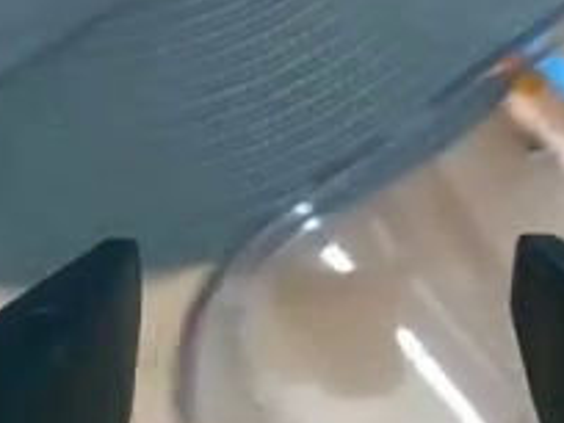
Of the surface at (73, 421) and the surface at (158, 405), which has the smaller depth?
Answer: The surface at (73, 421)
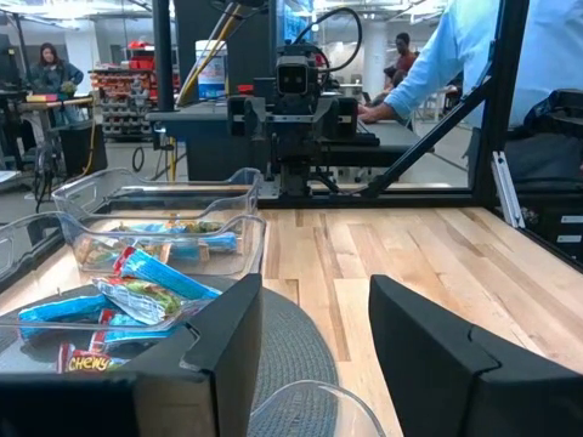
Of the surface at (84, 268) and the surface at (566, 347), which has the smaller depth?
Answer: The surface at (566, 347)
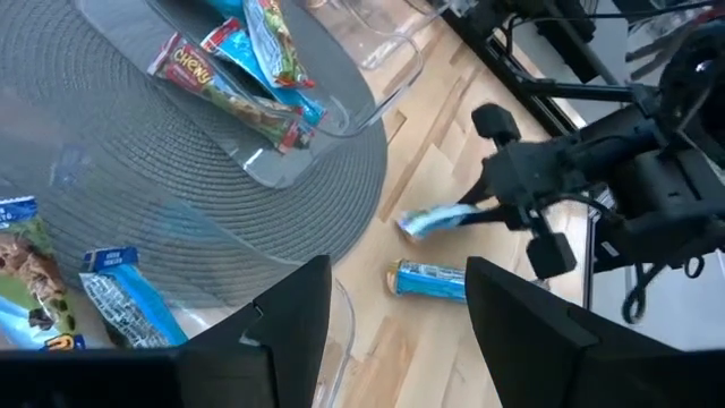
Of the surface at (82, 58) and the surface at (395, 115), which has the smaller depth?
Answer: The surface at (82, 58)
